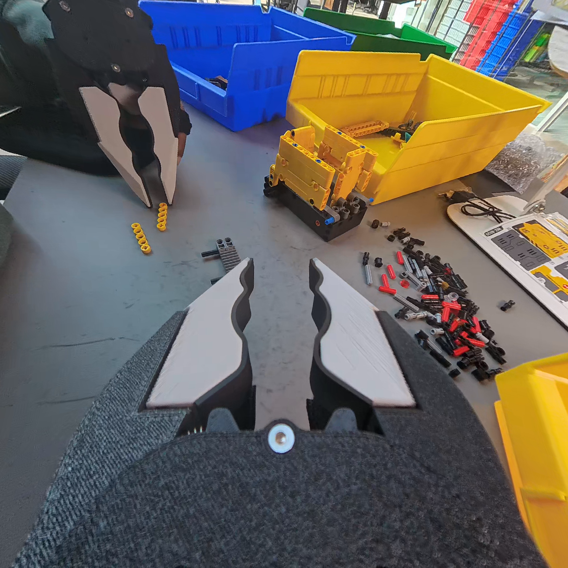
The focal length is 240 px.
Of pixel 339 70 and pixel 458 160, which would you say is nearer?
pixel 458 160

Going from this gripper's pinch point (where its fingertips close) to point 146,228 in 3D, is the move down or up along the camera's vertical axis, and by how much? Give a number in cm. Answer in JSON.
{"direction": "up", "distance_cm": 4.1}

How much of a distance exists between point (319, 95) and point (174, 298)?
0.367 metres

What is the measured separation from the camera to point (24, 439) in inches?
5.27

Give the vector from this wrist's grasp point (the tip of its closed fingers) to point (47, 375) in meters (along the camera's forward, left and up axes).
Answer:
(0.000, 0.152, -0.073)

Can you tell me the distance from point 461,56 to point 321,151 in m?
5.449

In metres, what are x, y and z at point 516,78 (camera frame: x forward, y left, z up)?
(3.683, -3.601, 3.176)

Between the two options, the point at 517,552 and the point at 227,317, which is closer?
the point at 517,552

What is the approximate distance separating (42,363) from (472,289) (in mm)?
368

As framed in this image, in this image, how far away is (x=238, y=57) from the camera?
11.47 inches

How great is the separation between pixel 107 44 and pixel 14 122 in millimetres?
197

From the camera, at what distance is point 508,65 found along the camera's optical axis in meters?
3.363

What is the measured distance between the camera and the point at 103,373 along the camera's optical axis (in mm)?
158

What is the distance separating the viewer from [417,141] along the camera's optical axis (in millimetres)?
236

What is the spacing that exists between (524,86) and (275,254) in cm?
580.5

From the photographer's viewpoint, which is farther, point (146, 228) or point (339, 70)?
point (339, 70)

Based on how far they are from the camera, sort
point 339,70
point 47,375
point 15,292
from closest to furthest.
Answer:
point 47,375 → point 15,292 → point 339,70

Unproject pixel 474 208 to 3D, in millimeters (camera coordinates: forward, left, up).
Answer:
(329, -263, 105)

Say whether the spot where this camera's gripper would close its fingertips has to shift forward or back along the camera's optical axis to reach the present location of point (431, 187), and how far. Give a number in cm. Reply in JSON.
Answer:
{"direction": "forward", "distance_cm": 20.3}

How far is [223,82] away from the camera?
1.472 feet

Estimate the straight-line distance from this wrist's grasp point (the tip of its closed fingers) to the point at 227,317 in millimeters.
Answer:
72

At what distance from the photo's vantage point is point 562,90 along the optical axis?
3395 mm

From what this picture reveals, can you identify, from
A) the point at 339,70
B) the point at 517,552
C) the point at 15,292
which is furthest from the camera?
the point at 339,70

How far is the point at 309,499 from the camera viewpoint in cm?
4.3

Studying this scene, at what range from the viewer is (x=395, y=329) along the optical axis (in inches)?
3.34

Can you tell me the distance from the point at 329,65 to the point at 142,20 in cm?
24.6

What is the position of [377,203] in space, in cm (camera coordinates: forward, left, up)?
(30.8, -12.0, 10.4)
